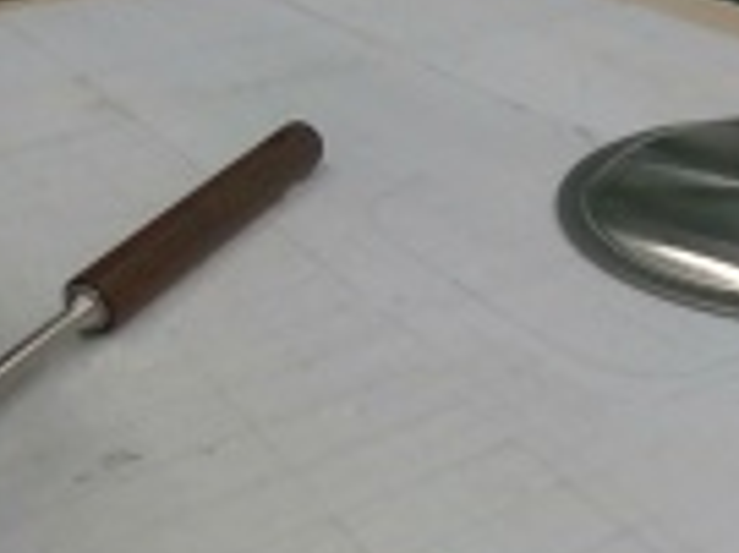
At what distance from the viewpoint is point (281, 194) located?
0.394 meters

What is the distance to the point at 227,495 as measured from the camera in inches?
10.30

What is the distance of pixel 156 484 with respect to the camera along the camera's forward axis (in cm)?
26.7

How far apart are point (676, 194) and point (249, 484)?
175 mm

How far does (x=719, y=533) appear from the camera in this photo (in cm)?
24.1

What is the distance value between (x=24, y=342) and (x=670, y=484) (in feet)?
0.543

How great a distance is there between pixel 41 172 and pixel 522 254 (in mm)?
186

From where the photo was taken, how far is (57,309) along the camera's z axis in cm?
34.3

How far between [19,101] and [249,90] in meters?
0.097

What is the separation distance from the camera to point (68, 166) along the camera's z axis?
0.438 m

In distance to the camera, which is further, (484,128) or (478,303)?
(484,128)

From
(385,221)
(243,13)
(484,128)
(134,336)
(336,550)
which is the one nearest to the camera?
(336,550)

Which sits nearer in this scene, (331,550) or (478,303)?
(331,550)

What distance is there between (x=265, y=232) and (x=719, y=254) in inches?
5.48

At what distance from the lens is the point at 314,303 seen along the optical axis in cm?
33.7

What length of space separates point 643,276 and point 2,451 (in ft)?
0.582

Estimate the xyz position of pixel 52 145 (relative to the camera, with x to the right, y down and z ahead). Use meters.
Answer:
(-0.120, -0.050, 0.458)

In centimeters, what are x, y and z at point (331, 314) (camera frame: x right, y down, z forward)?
(-1.0, 1.1, 33.0)

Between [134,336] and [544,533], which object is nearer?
[544,533]

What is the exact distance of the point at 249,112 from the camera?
479 mm

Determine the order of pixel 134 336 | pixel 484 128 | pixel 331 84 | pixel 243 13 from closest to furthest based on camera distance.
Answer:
pixel 134 336
pixel 484 128
pixel 331 84
pixel 243 13

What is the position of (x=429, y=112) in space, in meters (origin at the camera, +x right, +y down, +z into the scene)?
(0.024, -0.064, 0.469)

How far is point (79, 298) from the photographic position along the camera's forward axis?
0.322 metres
